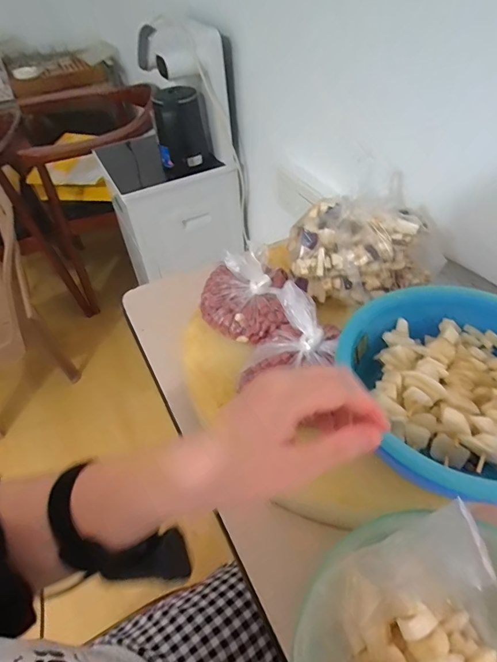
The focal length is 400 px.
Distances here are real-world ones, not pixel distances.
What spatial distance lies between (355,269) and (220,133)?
71.9 centimetres

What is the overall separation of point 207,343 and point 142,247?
0.72 m

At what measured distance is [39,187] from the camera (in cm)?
149.5

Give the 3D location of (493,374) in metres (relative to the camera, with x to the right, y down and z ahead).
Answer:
(0.234, 0.041, 0.385)

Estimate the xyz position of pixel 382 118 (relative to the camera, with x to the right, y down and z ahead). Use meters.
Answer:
(0.387, -0.614, 1.170)

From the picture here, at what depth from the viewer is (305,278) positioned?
1.689 feet

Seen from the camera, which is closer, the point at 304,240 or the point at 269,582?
the point at 269,582

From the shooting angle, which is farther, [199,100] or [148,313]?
[199,100]

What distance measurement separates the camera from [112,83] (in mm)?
1893

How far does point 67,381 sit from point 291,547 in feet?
4.47

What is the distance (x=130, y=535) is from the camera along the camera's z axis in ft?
0.94

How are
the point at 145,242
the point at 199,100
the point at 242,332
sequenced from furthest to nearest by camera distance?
the point at 145,242
the point at 199,100
the point at 242,332

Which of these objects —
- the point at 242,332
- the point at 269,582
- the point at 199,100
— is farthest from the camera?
the point at 199,100

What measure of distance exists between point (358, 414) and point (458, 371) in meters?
0.21

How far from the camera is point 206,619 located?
48.7 centimetres

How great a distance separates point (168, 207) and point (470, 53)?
85.9cm

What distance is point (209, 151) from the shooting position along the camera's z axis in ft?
3.48

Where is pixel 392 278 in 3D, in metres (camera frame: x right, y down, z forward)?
(0.179, -0.065, 0.504)

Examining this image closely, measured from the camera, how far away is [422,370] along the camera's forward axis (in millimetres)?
378

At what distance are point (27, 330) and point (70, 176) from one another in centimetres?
55.8

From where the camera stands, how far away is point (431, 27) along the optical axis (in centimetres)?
102.1

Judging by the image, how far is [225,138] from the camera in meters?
1.05

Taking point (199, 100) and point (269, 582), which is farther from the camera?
point (199, 100)
